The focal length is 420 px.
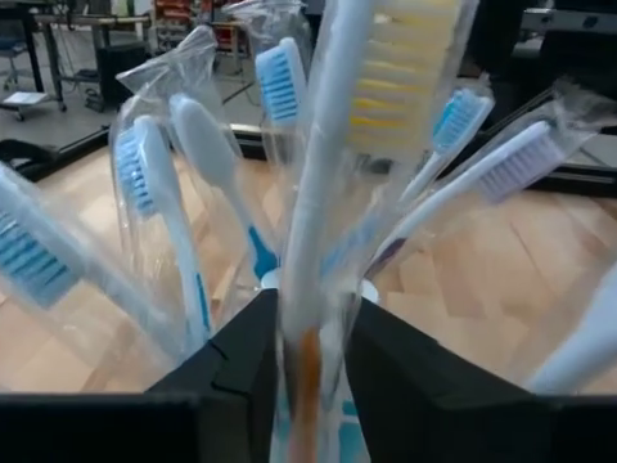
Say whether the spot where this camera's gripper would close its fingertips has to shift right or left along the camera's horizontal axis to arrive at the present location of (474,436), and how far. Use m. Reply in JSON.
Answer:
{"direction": "right", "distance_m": 0.019}

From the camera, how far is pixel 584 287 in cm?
37.2

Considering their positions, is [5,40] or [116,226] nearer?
[116,226]

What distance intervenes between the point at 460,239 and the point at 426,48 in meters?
0.36

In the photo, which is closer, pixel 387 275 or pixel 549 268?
pixel 387 275

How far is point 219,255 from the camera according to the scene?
36.1cm

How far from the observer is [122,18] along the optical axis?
3.86 metres

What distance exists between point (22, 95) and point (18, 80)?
0.20 meters

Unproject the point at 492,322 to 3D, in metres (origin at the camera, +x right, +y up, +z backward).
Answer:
(0.135, -0.067, -0.317)

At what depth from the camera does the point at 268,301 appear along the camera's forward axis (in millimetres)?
98

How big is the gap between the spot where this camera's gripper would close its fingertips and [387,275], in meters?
0.26

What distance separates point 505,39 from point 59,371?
0.31 meters

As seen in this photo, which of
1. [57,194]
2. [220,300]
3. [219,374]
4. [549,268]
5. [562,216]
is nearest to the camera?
[219,374]

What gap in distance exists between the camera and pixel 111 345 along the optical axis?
256mm

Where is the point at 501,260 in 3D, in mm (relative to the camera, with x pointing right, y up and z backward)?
(177, -27, -399)

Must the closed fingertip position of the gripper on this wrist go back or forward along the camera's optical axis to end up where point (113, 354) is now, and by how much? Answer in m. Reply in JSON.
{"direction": "forward", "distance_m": 0.140}

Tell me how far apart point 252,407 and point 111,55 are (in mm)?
4448

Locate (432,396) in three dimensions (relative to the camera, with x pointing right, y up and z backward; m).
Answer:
(0.017, -0.023, -0.060)

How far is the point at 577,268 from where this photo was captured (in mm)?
400

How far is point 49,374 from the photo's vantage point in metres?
0.23

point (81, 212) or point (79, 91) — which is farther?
point (79, 91)

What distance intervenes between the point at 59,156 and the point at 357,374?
0.55 metres

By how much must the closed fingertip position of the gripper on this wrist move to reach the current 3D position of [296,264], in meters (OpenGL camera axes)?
(-0.003, 0.013, 0.013)

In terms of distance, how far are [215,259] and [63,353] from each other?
0.458ft

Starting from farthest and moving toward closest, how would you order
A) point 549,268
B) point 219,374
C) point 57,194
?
point 57,194 > point 549,268 > point 219,374

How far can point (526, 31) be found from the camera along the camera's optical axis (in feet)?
0.78

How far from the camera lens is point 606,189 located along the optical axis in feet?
1.89
